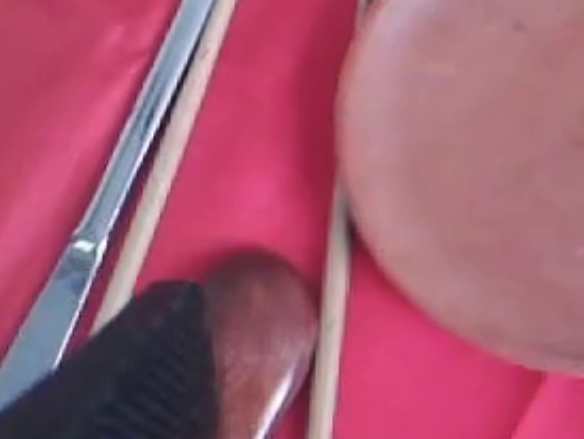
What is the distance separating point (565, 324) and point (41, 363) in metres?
0.15

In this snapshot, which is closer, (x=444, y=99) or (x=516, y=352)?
(x=516, y=352)

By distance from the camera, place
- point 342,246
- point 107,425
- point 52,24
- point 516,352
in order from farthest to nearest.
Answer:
point 52,24, point 342,246, point 516,352, point 107,425

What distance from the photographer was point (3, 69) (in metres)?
0.36

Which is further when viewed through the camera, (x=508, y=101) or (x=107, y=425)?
(x=508, y=101)

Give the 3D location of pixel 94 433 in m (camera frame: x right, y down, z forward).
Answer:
(-0.015, 0.016, 0.090)

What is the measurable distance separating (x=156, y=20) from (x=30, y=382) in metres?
0.12

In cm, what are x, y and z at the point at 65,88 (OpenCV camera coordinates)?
(-7.3, -4.3, 35.3)

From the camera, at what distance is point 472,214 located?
30.8 cm

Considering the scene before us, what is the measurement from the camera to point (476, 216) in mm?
308

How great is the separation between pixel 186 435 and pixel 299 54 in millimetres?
234

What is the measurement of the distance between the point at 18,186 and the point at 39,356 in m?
0.05

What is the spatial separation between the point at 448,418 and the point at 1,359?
0.13 meters

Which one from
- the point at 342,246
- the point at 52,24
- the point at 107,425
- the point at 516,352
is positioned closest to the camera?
the point at 107,425

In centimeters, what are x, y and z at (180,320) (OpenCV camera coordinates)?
(-1.1, 1.0, 10.9)

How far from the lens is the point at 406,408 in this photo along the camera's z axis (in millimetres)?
305

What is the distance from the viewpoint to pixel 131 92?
348 millimetres

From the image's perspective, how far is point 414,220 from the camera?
0.31 meters

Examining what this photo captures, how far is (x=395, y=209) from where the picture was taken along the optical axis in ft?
1.02

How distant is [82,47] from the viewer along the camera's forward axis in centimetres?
35.5

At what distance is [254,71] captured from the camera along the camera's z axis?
1.112 ft

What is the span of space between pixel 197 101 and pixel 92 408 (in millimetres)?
253
